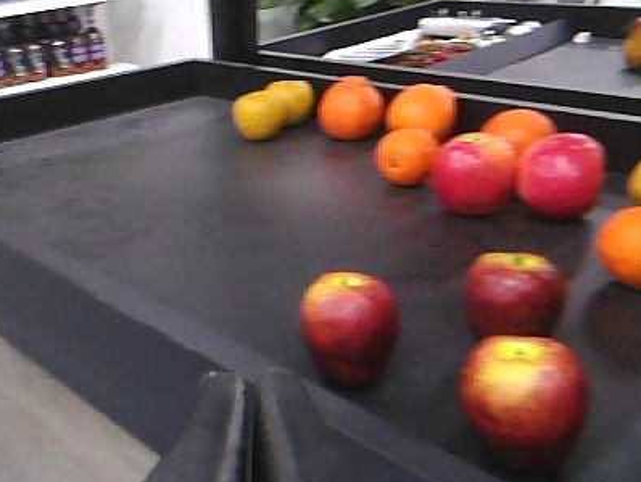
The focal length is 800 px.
Tell me the distance between the camera and pixel (x=548, y=270). (in millimeters) Roughly is fine. Return JSON.
=> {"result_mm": 631}
What distance separates pixel (x=5, y=416) from the camera in millimeters? Roughly is fine. Return JSON.
=> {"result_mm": 1065}
Distance between pixel (x=614, y=220) and pixel (x=604, y=255) please
(in millimeters) Roughly is fine. Return JSON.
=> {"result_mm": 34}
I need the actual distance from pixel (x=548, y=270) to pixel (x=406, y=37), not the on-screen one. (in millimeters) Roughly is fine. Return JSON.
=> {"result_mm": 1210}
Taking depth into account, what's the distance between pixel (x=5, y=416) and pixel (x=219, y=7) in millimeters? Roughly is fine. Return JSON.
=> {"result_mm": 868}
Pixel (x=614, y=220) vs pixel (x=28, y=137): is the first one farther from the camera? Return JSON.
=> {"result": false}
Checking: how far is pixel (x=219, y=7) from my camera right now in millimeters? Roughly is fine. Return JSON.
=> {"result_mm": 1530}
